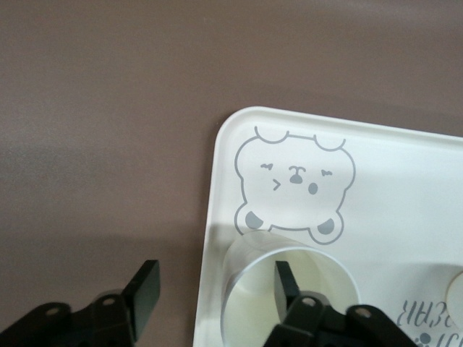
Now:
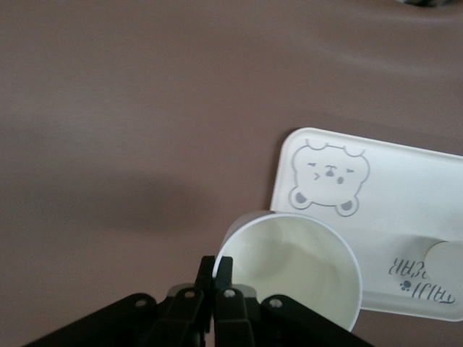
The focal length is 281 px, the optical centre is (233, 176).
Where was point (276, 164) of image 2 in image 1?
[211, 169]
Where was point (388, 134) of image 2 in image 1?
[378, 115]
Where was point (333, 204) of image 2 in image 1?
[305, 226]
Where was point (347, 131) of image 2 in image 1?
[317, 112]
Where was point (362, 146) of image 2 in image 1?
[342, 133]
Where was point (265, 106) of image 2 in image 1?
[187, 79]
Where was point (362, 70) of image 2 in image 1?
[332, 21]
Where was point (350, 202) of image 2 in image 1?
[331, 222]
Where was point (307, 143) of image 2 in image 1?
[256, 133]
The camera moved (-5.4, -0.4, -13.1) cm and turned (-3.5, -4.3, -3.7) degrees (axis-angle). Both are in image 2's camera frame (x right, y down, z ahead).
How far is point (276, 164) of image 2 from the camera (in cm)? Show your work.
Match in image 1: (211, 169)
Lens distortion: small
With the camera's turn undone = (211, 169) rotated by (3.5, 4.3, 3.7) degrees = (233, 151)
Disparity in x = 233 − 276 = -43 px
Pixels from centre = 233 − 233 = 0 px
Depth = (focal length × move right − pixels from centre × move ahead) / disparity = (281 × (-5.4) − 0 × (-13.1)) / (-43) = (-1517.4 − 0) / (-43) = -1517.4 / (-43) = 35.3 cm
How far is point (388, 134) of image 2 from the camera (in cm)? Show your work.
Match in image 1: (378, 115)
Lens distortion: small
With the camera's turn undone = (378, 115) rotated by (3.5, 4.3, 3.7) degrees = (413, 104)
Disparity in y = 104 − 134 = -30 px
Pixels from centre = 104 − 176 = -72 px
Depth = (focal length × move down − pixels from centre × move ahead) / disparity = (281 × (-0.4) − (-72) × (-13.1)) / (-30) = (-112.4 − 943.2) / (-30) = -1055.6 / (-30) = 35.2 cm
